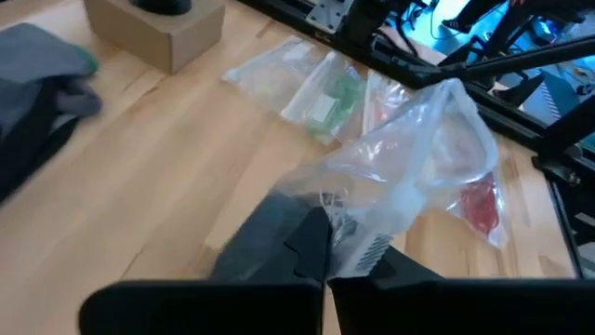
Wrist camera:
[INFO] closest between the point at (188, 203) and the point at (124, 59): the point at (188, 203)
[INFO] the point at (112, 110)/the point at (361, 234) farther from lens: the point at (112, 110)
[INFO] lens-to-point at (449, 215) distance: 351 millimetres
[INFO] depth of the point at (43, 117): 247 millimetres
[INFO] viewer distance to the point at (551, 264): 358 millimetres
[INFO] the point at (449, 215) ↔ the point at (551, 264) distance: 142 millimetres
